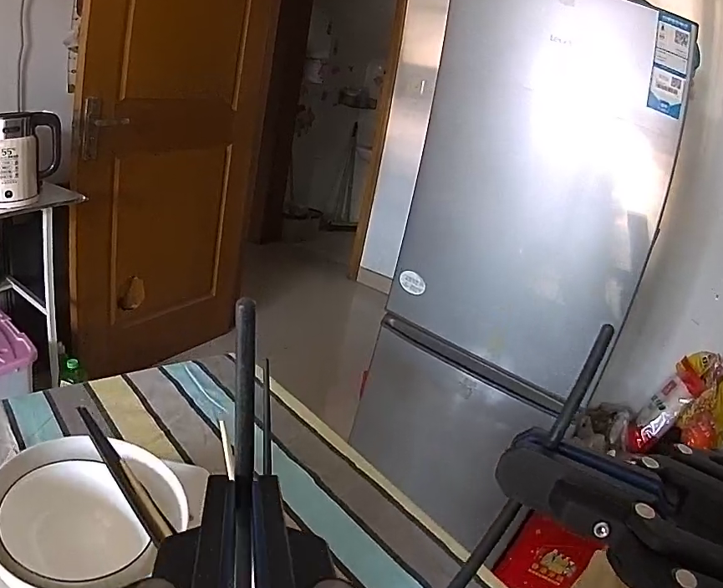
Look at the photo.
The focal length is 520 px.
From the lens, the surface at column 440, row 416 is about 1.1 m away.
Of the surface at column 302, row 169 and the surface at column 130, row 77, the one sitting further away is the surface at column 302, row 169.
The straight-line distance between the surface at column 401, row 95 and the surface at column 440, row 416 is 2.2 m.
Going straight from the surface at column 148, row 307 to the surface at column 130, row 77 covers 0.8 m.
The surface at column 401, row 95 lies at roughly 2.8 m from the camera.
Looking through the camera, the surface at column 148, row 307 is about 1.7 m away.
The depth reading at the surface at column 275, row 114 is 3.2 m.
